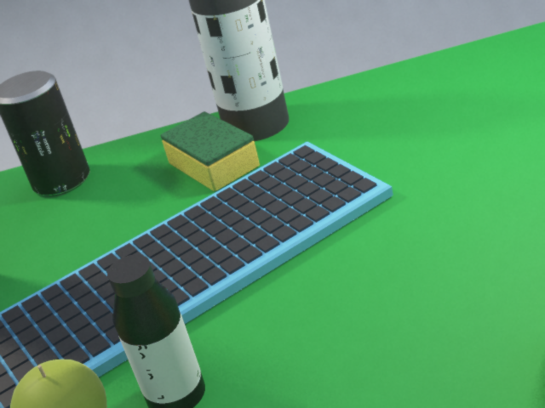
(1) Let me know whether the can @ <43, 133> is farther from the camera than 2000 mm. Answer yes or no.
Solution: No
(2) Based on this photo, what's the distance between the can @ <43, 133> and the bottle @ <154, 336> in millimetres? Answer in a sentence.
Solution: A string stretched from the can @ <43, 133> to the bottle @ <154, 336> would measure 367 mm.
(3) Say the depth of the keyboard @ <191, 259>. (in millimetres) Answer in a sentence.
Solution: The distance between the camera and the keyboard @ <191, 259> comes out to 756 mm.
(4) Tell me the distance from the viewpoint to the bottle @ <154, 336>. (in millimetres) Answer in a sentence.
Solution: The bottle @ <154, 336> lies at roughly 588 mm from the camera.
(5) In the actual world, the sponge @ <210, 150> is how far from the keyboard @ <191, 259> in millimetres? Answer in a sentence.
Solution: The distance from the sponge @ <210, 150> to the keyboard @ <191, 259> is 149 mm.
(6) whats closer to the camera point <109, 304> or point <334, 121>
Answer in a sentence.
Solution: Between point <109, 304> and point <334, 121>, the one that comes first in depth is point <109, 304>.
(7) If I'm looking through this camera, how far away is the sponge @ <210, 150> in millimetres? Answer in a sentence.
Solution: In this image, the depth of the sponge @ <210, 150> is roughly 863 mm.
